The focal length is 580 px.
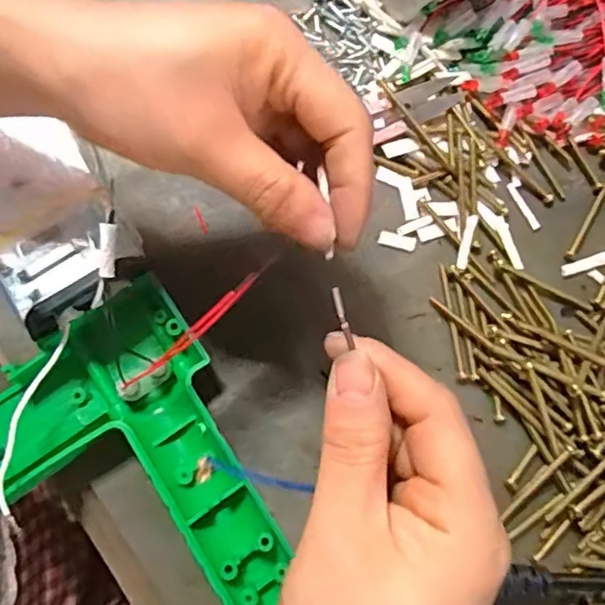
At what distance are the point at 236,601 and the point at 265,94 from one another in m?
0.195

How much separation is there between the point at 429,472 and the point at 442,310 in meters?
0.132

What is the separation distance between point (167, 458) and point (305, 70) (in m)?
0.174

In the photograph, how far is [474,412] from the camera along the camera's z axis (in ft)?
0.981

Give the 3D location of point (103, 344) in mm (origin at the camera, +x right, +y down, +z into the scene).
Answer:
(-95, 19, 281)

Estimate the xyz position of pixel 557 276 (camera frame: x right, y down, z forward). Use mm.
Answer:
(134, -16, 313)

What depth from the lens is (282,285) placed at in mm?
303

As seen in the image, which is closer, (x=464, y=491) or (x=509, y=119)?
(x=464, y=491)

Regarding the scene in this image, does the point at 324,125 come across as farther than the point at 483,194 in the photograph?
No

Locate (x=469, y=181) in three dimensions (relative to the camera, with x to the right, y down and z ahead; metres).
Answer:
(0.088, -0.065, 0.307)

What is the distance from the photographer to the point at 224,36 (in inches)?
6.74

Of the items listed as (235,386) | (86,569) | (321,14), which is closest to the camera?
(235,386)

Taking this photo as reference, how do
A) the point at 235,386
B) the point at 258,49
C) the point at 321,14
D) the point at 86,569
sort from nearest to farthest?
the point at 258,49 → the point at 235,386 → the point at 321,14 → the point at 86,569

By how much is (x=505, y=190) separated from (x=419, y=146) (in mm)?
53

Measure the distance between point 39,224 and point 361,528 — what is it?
18.9 centimetres

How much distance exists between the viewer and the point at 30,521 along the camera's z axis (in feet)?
1.072

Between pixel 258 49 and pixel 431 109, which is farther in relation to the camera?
pixel 431 109

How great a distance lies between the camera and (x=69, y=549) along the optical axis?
35.1 cm

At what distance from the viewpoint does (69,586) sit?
34.7 cm

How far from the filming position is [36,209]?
0.264 meters

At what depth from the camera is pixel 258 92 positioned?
183mm

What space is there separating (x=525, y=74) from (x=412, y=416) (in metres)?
0.219

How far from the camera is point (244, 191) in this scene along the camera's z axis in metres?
0.184
